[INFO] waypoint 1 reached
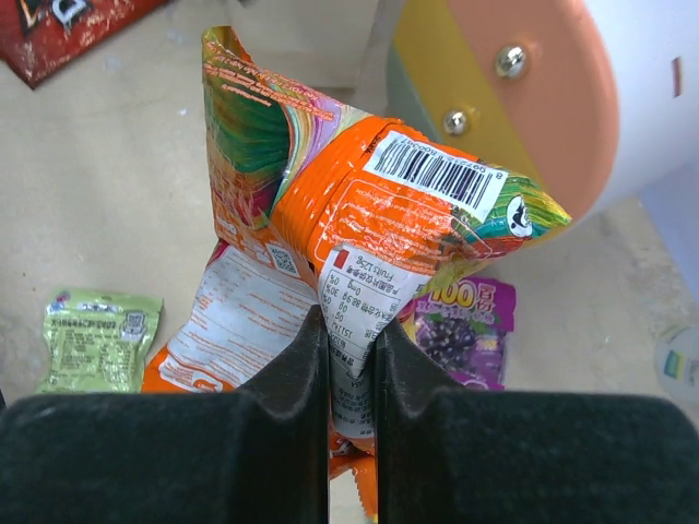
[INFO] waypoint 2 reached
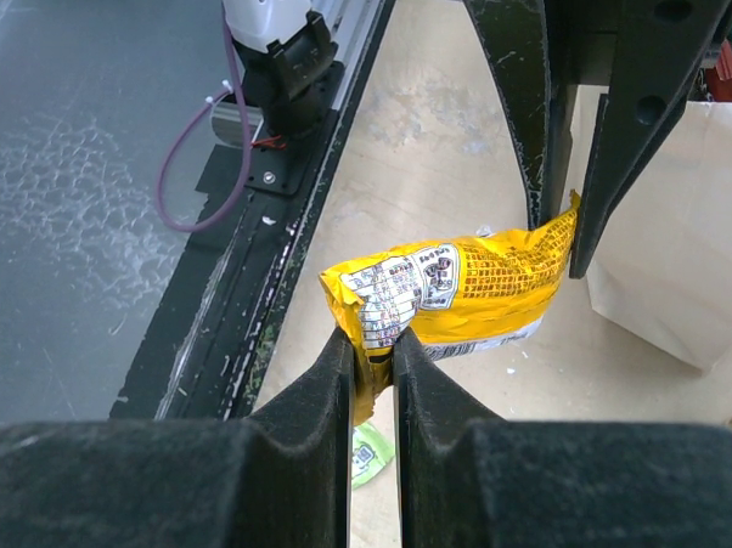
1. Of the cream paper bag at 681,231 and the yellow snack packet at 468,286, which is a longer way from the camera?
The cream paper bag is further.
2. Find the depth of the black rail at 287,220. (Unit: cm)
It's about 53.3 centimetres away.
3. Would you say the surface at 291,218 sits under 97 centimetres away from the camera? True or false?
true
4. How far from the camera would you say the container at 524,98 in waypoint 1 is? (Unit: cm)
Looks like 28.2 centimetres.
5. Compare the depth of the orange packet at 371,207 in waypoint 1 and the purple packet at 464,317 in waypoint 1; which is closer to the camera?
That's the orange packet.
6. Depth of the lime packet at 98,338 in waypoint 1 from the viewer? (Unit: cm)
Approximately 36.3 centimetres.
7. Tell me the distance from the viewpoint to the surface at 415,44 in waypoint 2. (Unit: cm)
62.5 centimetres, roughly.
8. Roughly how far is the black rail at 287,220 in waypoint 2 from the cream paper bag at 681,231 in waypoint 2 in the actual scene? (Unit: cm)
Close to 37.2 centimetres.
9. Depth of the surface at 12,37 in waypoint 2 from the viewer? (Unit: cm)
Maybe 67.4 centimetres.
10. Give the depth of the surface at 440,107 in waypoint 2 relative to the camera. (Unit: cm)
58.2 centimetres or so.
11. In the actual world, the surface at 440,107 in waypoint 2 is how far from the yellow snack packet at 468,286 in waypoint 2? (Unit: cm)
48.8 centimetres
